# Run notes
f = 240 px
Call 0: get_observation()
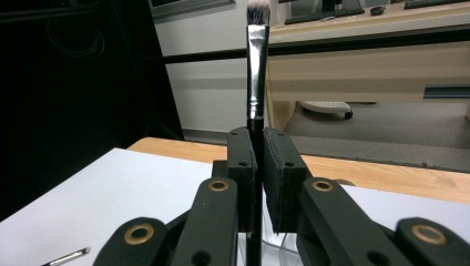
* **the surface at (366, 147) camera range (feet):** 4.9
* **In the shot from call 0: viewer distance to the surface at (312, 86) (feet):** 4.6
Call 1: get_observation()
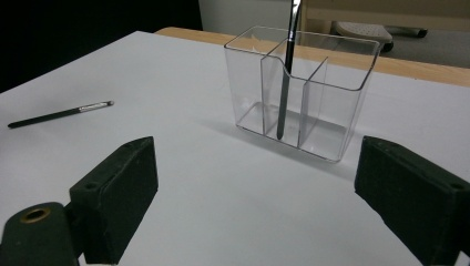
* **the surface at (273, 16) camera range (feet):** 4.8
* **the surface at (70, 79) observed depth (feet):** 1.5
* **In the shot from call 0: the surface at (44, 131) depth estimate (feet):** 3.8
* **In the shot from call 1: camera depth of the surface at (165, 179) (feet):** 0.8
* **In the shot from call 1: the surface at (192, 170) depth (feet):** 0.8
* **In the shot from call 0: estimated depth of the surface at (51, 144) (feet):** 3.9
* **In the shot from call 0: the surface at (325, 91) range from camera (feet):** 4.5
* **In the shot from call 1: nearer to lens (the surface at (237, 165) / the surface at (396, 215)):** surface at (396, 215)
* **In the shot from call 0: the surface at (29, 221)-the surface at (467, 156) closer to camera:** surface at (29, 221)
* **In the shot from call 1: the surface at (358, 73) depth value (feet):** 0.7
